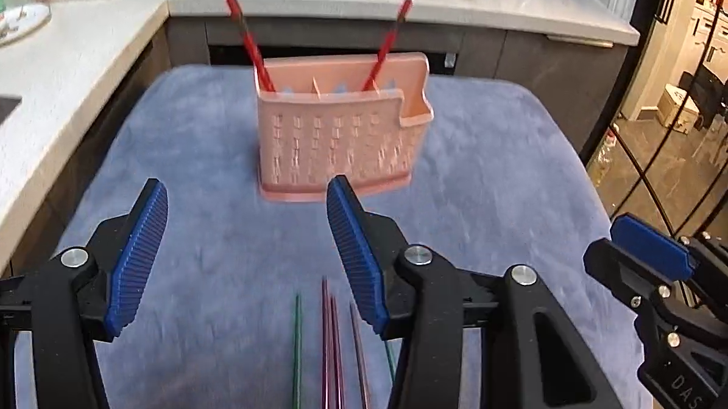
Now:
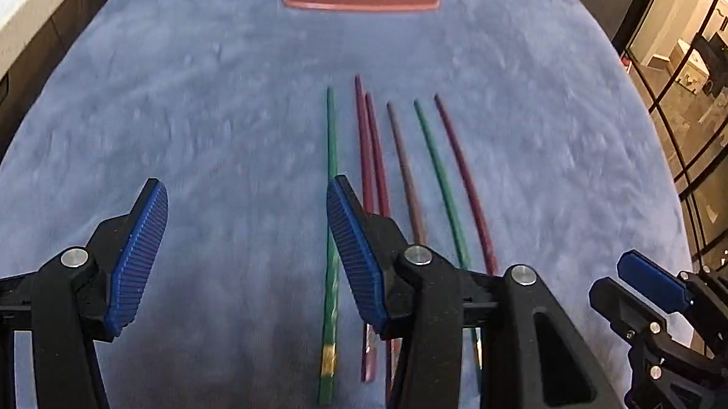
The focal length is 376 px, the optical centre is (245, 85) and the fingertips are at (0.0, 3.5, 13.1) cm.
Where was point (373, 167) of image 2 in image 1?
[333, 368]
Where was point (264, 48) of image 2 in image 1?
[242, 250]
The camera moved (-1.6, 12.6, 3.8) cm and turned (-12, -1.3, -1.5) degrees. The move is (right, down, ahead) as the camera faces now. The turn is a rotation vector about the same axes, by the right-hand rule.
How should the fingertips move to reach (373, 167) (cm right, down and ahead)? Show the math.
Same point in image 1: (333, 368)
Lens distortion: too large to triangulate
Estimated depth ≈ 25.8 cm
Right of the camera ≈ 9.4 cm
Down from the camera ≈ 6.0 cm
Offset = (right, down, depth) - fingertips = (9.4, 6.0, 25.8) - (0.0, 3.5, 13.1) = (9.4, 2.5, 12.7) cm
Would the fingertips close on that exact spot? no
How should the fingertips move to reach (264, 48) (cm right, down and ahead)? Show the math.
Same point in image 1: (242, 250)
Lens distortion: too large to triangulate
Estimated depth ≈ 34.9 cm
Right of the camera = (x - centre x) · depth / focal length = (264 - 245) · 34.9 / 376 = 1.8 cm
Down from the camera = (y - centre y) · depth / focal length = (48 - 85) · 34.9 / 376 = -3.4 cm
Offset = (right, down, depth) - fingertips = (1.8, -3.4, 34.9) - (0.0, 3.5, 13.1) = (1.8, -6.9, 21.8) cm
Would the fingertips close on that exact spot? no
